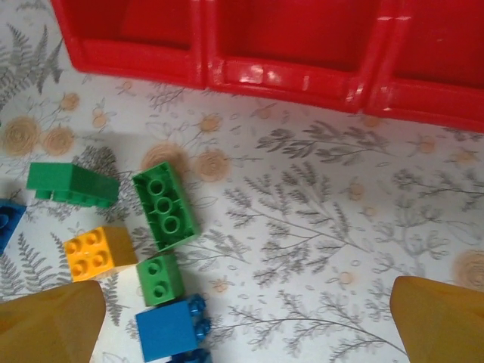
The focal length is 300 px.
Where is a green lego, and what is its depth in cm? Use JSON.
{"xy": [63, 181], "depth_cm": 19.4}
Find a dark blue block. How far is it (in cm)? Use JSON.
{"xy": [172, 329], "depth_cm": 19.8}
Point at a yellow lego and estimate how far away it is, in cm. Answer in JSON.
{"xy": [98, 253], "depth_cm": 20.7}
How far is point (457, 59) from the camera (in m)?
0.246
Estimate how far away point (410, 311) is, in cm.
8.4
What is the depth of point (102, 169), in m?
0.262
